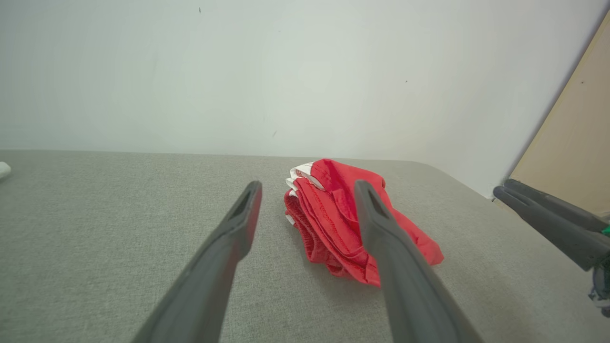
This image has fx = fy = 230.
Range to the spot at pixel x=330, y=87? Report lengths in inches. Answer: About 24.5 in from the camera.
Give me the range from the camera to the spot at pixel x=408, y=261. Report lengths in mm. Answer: 68 mm from the camera.
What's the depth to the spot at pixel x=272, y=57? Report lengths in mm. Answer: 538 mm from the camera.
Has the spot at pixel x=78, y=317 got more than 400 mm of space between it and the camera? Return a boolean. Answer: False
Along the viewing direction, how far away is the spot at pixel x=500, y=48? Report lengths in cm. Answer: Looks like 76.1 cm.
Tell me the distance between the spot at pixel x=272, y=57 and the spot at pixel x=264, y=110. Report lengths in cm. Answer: Somewhere around 12.3 cm.
